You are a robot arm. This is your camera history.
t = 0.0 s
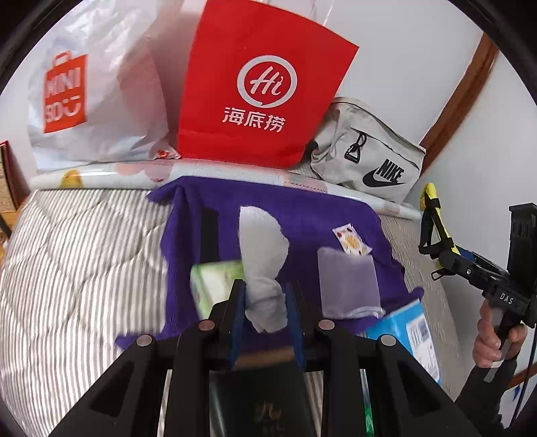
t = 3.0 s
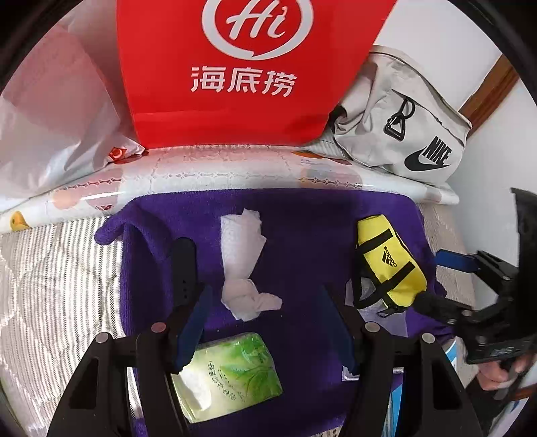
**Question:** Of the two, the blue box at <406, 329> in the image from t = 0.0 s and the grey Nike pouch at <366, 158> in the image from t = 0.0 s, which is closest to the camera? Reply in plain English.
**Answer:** Looking at the blue box at <406, 329> in the image from t = 0.0 s and the grey Nike pouch at <366, 158> in the image from t = 0.0 s, what sits nearer the lens is the blue box.

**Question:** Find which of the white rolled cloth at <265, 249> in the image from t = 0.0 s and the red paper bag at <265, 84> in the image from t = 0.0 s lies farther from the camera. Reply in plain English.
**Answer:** Comparing the red paper bag at <265, 84> in the image from t = 0.0 s and the white rolled cloth at <265, 249> in the image from t = 0.0 s, the more distant object is the red paper bag.

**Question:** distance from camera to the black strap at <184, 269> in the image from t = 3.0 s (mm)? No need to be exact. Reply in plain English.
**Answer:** The camera is separated from the black strap at <184, 269> in the image from t = 3.0 s by 159 mm.

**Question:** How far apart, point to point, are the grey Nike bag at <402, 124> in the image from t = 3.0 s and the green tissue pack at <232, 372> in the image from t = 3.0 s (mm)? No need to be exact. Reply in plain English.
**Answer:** Measured point to point, the grey Nike bag at <402, 124> in the image from t = 3.0 s and the green tissue pack at <232, 372> in the image from t = 3.0 s are 326 mm apart.

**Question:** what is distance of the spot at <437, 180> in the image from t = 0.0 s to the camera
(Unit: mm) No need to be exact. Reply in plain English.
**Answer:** The camera is separated from the spot at <437, 180> in the image from t = 0.0 s by 502 mm.

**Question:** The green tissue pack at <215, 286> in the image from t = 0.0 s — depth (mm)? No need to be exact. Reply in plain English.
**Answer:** Measured from the camera, the green tissue pack at <215, 286> in the image from t = 0.0 s is 182 mm away.

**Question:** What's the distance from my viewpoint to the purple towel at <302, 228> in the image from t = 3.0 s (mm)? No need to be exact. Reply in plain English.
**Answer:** The z-distance from the camera to the purple towel at <302, 228> in the image from t = 3.0 s is 198 mm.

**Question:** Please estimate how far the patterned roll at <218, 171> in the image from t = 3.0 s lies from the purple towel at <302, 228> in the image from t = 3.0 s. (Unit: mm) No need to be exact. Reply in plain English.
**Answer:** The purple towel at <302, 228> in the image from t = 3.0 s lies at a distance from the patterned roll at <218, 171> in the image from t = 3.0 s of about 95 mm.

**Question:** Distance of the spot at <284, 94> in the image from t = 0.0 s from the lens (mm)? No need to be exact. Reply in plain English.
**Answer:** The camera depth at the spot at <284, 94> in the image from t = 0.0 s is 250 mm.

